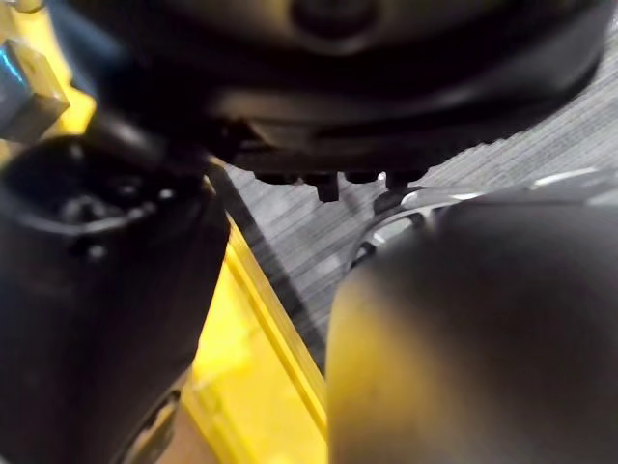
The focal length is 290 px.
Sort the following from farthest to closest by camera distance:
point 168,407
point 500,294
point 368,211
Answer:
1. point 368,211
2. point 500,294
3. point 168,407

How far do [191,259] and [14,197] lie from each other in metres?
0.032

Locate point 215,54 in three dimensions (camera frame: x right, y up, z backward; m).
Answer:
(-0.014, 0.026, -0.040)

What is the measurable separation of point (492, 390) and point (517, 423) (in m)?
0.011

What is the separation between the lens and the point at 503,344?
8.9 centimetres

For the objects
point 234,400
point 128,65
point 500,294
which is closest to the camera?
point 128,65

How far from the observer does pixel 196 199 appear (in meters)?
0.067

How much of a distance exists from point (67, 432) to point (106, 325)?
3.6 centimetres

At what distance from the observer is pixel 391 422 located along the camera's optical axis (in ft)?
0.304

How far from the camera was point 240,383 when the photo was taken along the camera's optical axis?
475 mm

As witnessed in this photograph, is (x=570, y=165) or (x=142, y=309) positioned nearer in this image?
(x=142, y=309)

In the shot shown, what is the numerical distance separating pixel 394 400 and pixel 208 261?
2.97 inches

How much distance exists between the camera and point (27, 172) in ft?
0.152

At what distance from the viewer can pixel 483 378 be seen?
85 mm

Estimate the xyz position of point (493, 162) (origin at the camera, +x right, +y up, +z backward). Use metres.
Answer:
(0.371, 0.161, -0.603)

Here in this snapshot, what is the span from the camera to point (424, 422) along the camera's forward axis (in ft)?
0.280

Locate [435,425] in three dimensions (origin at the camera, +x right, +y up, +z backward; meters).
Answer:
(0.034, -0.052, -0.083)

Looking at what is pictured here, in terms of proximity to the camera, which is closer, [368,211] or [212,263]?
[212,263]

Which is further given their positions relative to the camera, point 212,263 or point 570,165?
point 570,165

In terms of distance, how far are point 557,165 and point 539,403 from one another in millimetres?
692

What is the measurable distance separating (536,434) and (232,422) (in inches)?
20.63

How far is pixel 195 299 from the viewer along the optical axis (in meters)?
0.072

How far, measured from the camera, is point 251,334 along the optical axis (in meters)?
0.464
